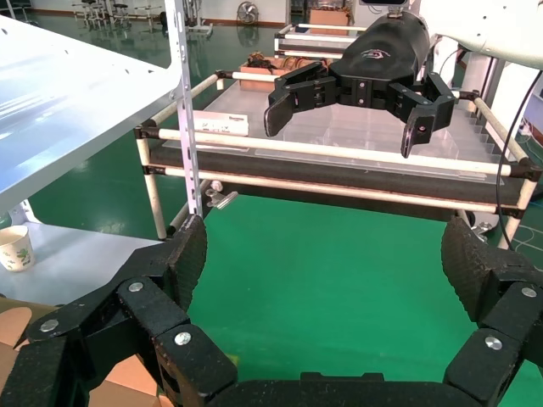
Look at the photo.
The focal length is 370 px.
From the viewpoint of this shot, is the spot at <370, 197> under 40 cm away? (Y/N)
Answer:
N
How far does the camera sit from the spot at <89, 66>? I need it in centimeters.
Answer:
approx. 63.7 cm
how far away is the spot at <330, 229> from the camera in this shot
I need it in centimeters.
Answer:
approx. 75.3 cm
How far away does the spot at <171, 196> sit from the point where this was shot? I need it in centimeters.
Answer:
approx. 220.1 cm
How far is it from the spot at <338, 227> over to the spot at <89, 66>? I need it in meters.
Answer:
approx. 0.532 m
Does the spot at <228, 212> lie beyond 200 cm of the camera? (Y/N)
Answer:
N
